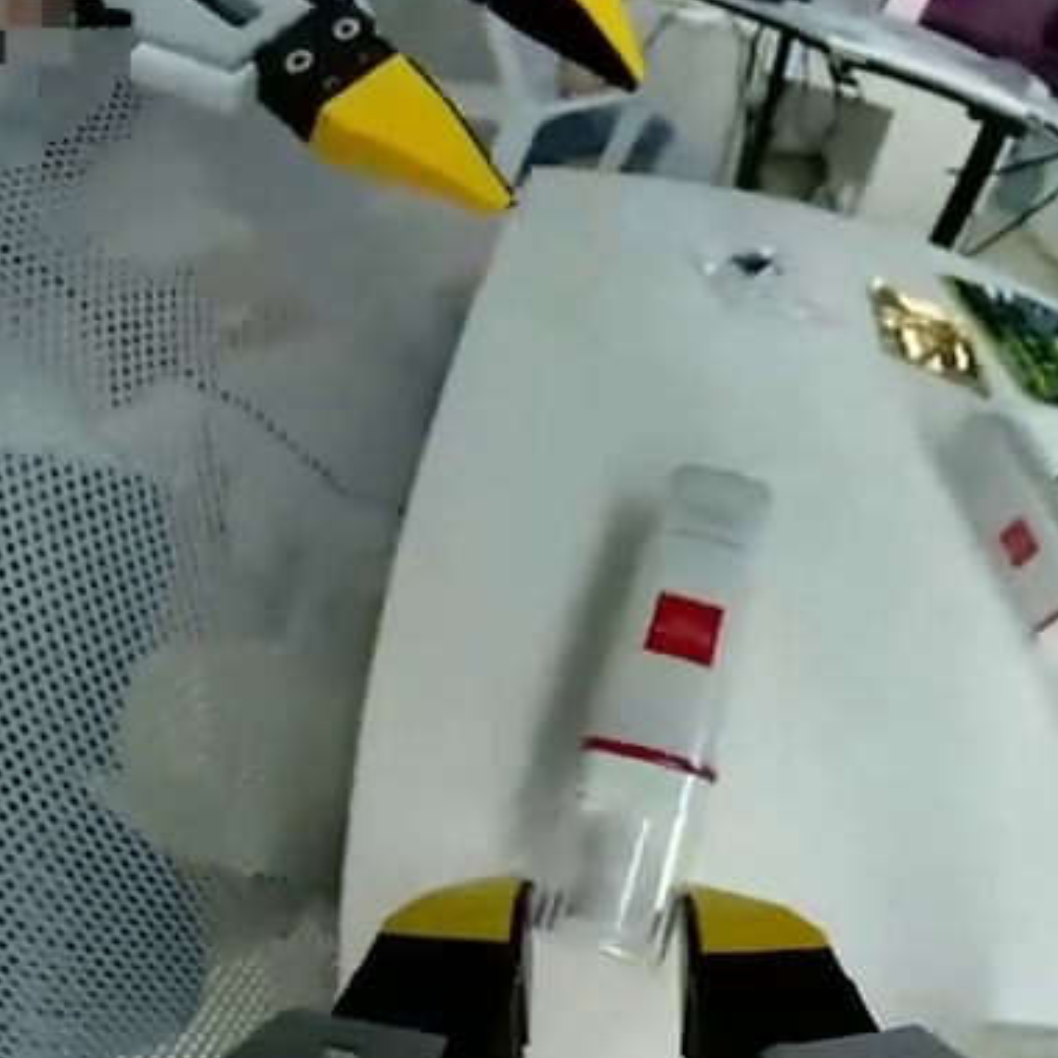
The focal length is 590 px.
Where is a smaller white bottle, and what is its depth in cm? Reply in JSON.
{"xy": [611, 878], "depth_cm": 10.8}
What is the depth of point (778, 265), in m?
0.257
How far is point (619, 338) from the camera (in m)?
0.215
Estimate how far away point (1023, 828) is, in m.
0.145
